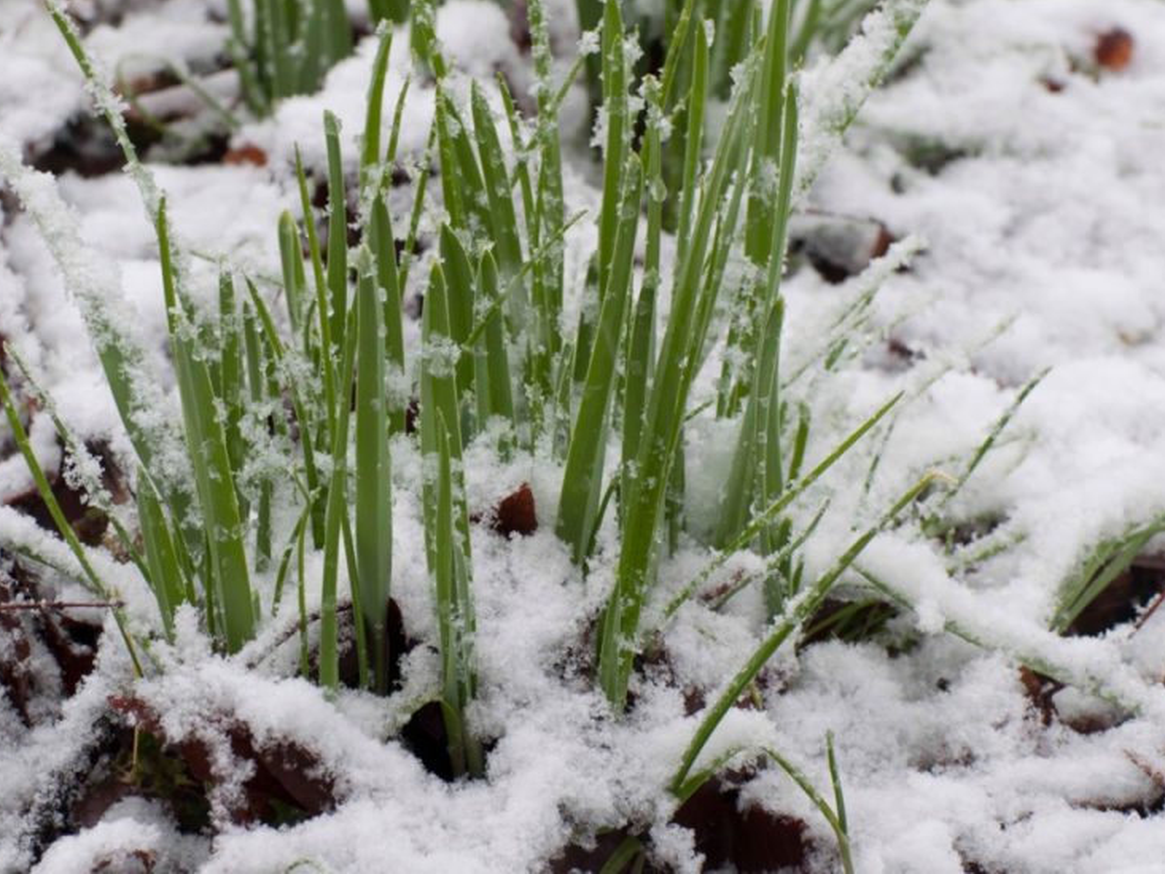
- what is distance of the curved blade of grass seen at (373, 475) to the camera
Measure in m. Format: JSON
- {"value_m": 0.353}
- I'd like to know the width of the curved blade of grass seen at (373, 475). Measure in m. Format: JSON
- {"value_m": 0.006}
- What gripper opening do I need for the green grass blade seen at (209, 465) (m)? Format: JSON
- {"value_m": 0.007}
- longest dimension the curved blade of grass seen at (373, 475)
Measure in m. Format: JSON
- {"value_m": 0.080}
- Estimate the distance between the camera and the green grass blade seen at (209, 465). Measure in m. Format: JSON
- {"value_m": 0.351}
